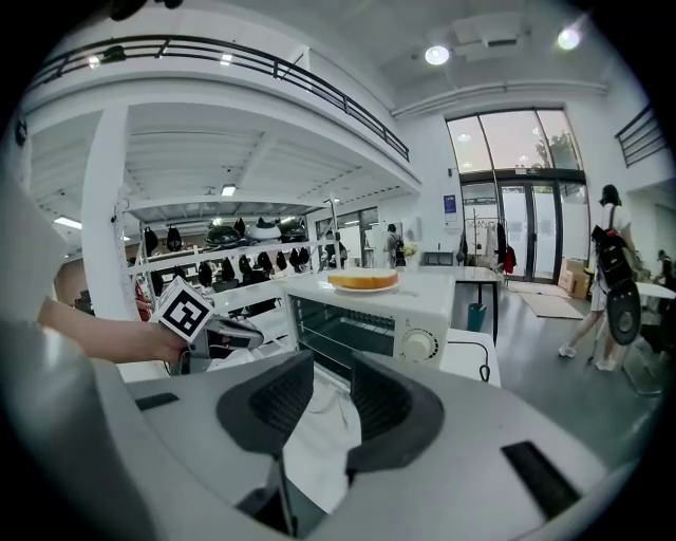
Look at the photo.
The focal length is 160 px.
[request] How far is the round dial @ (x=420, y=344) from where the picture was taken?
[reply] 0.19 metres
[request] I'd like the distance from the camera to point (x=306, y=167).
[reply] 2.57 metres
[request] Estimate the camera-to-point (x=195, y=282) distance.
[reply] 4.23 metres
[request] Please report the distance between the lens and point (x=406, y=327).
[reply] 0.22 metres
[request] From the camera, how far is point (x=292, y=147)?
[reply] 1.91 metres
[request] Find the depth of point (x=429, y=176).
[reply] 3.43 metres
